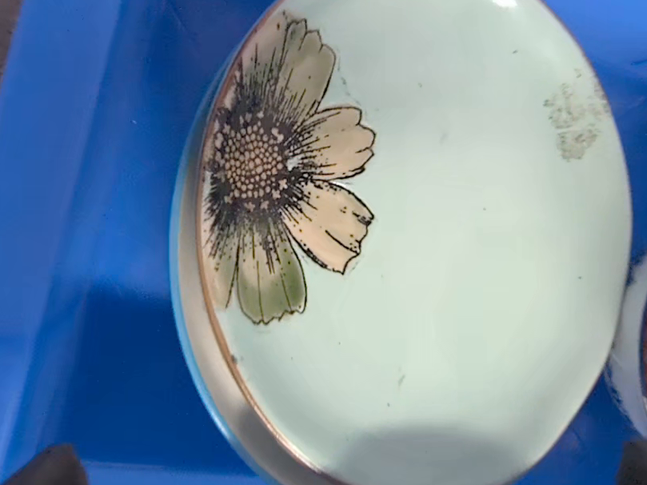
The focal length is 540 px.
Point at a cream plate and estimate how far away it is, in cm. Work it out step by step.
Position in the image: (406, 176)
Edges: (280, 447), (542, 3)
Span in pixels = √((542 − 280)² + (447 − 3)²) = 516 px
True span ≈ 19.6 cm
Depth = focal length × true span / span in pixels = 540 × 19.6 / 516 = 20.5 cm
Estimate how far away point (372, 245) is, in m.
0.209
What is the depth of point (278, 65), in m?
0.190
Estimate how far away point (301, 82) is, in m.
0.199
